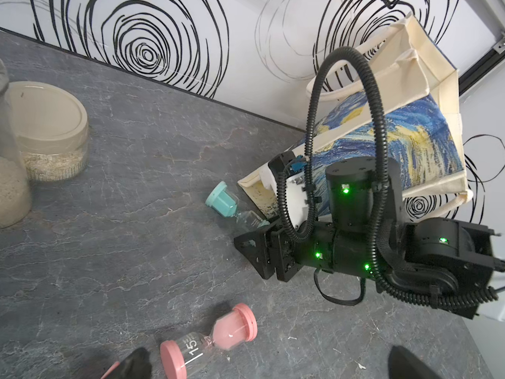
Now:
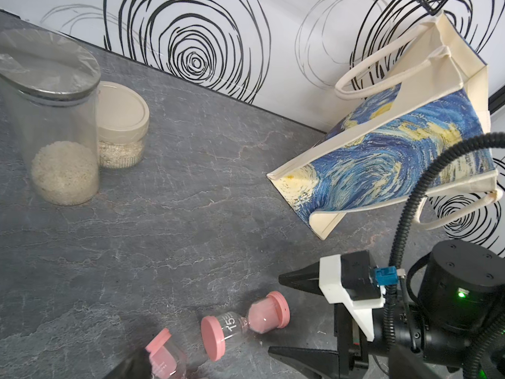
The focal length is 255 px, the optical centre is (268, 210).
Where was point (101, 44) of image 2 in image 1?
[32, 34]
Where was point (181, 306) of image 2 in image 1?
[137, 332]
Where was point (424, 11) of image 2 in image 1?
[382, 3]
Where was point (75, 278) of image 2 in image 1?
[4, 316]
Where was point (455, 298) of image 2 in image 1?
moved
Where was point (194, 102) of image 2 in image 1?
[147, 99]
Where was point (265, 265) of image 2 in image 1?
[231, 274]
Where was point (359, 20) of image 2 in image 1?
[320, 10]
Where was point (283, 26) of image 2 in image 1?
[240, 15]
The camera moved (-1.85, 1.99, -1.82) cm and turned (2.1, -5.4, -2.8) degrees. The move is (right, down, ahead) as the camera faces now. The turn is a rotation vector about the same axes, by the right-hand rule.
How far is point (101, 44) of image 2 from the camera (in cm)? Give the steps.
Same point in image 1: (32, 34)
Lens distortion: small, but non-square pixels can throw off triangulation
Estimated depth ≈ 47.7 cm
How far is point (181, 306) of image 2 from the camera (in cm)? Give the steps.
Same point in image 1: (137, 332)
Lens distortion: small, but non-square pixels can throw off triangulation
Estimated depth ≈ 30.5 cm
